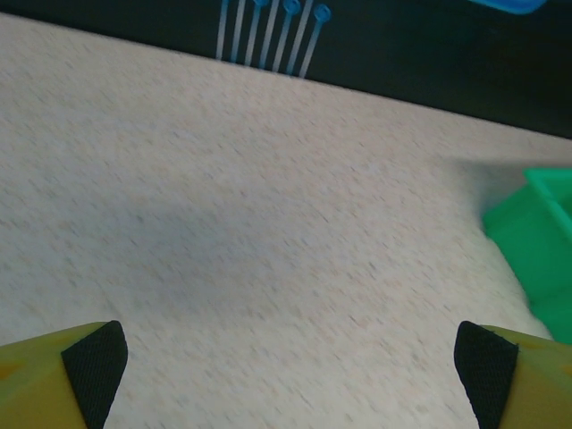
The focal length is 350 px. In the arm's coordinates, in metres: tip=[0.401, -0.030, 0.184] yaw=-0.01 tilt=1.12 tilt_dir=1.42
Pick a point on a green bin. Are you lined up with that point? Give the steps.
Green bin: at (536, 241)
Going straight down, the gripper lands at: (218, 414)
Offset right in the picture ~ 0.283 m
Offset up in the picture ~ 0.153 m
Picture right, in the arm's axes = (cos(yaw), sin(yaw)) = (cos(-0.01), sin(-0.01)) = (1.000, -0.010)
Picture up, in the arm's axes = (-sin(yaw), cos(yaw)) = (0.010, 1.000)
Move = offset right * picture right + offset up * picture up = 0.283 * (1.000, -0.010) + 0.153 * (0.010, 1.000) = (0.285, 0.150) m
New position = tip + move = (0.401, -0.030) + (0.285, 0.150) = (0.686, 0.120) m
Distance to move = sqrt(0.285**2 + 0.150**2) = 0.322 m
Lined up (within 0.02 m)? 0.322 >= 0.02, so no
